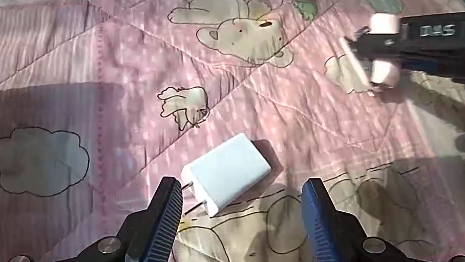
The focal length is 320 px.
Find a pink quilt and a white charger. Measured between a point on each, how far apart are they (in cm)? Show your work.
Pink quilt: pixel (77, 46), depth: about 21.3 cm
White charger: pixel (222, 173), depth: about 17.2 cm
Difference across the image: about 14.0 cm
Depth difference = 21.3 - 17.2 = 4.1 cm
Straight-line distance = sqrt(difference across the image^2 + depth difference^2) = sqrt(14.0^2 + 4.1^2) = 14.6 cm
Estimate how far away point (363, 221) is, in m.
0.195
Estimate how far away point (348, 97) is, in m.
0.263
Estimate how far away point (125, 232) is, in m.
0.086
